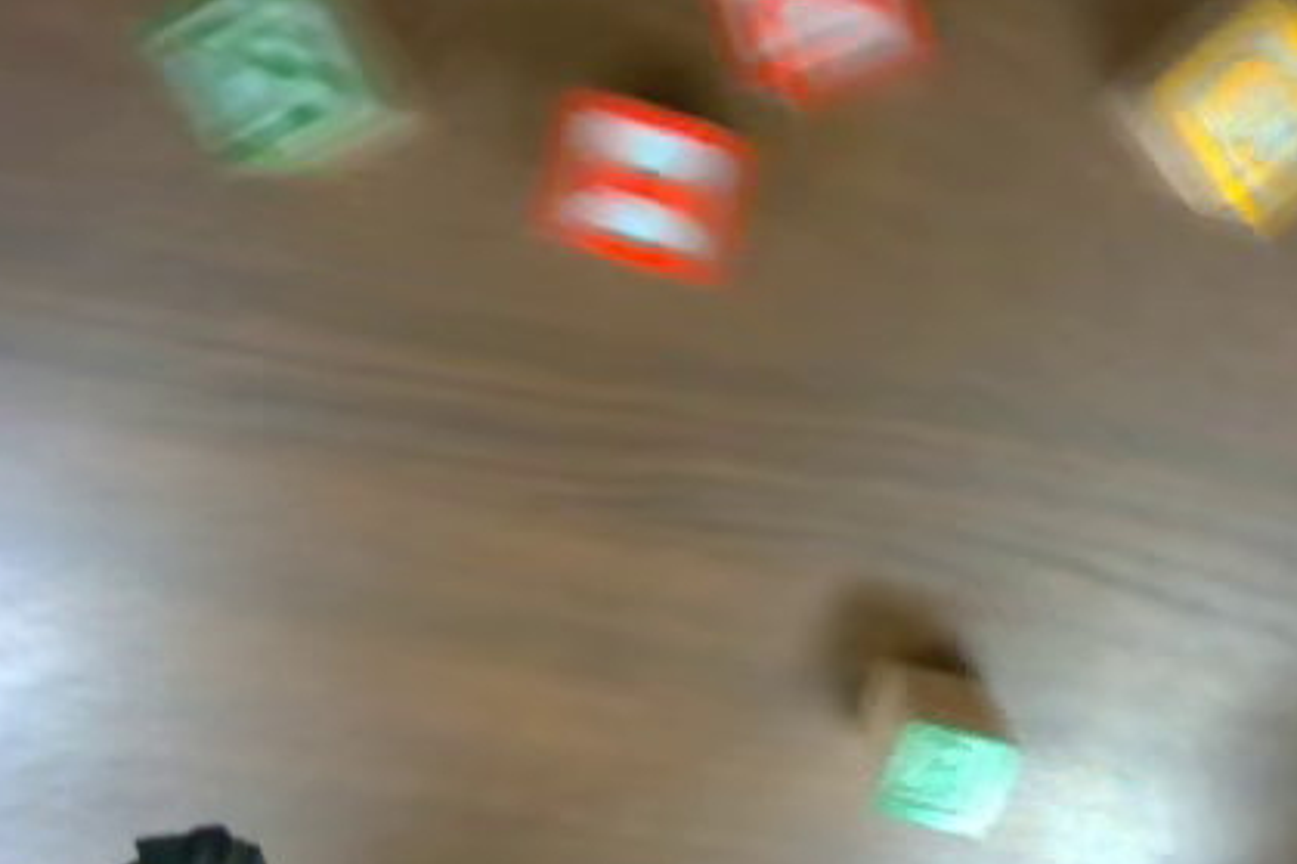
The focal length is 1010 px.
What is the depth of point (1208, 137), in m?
0.211
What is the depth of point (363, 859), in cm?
30.4
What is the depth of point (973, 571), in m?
0.274
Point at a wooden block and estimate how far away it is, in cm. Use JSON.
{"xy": [939, 732], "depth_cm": 26.0}
